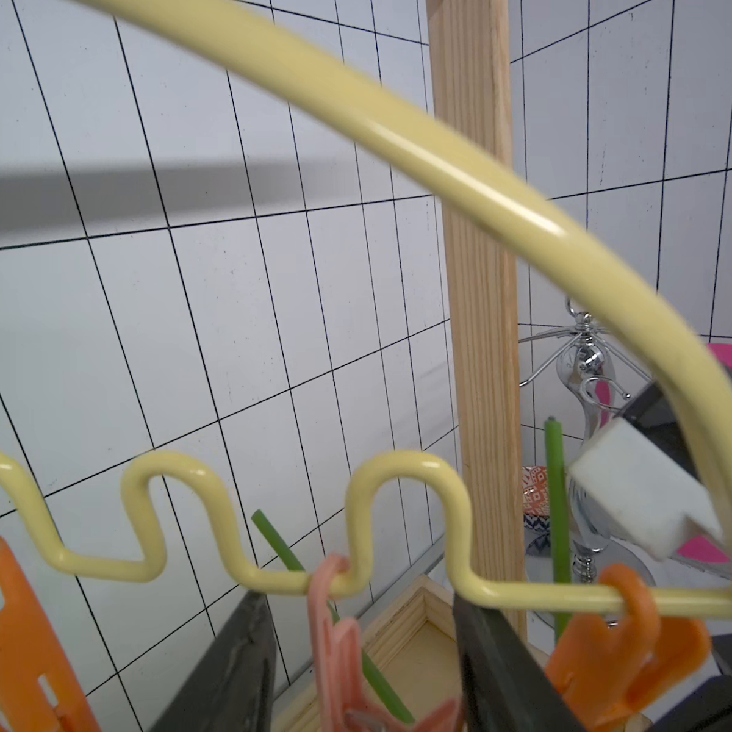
**Question:** On the wrist camera, does the arm need to shift up or down to be pointed dead at the pink clothespin at pixel column 344, row 674? Reply in plain English.
**Answer:** To face the pink clothespin at pixel column 344, row 674 head-on, the arm should shift in its camera frame down.

**Question:** Does the orange clothespin at pixel column 642, row 657 lie left or right of the jaws? Reply in plain English.
**Answer:** In the photo, the orange clothespin at pixel column 642, row 657 is found to the right of the gripper.

**Question:** What's the lateral misalignment of the pink clothespin at pixel column 344, row 674 relative to the jaws? Reply in plain English.
**Answer:** The left-right offset of the pink clothespin at pixel column 344, row 674 with respect to the end effector is 2 mm to the left.

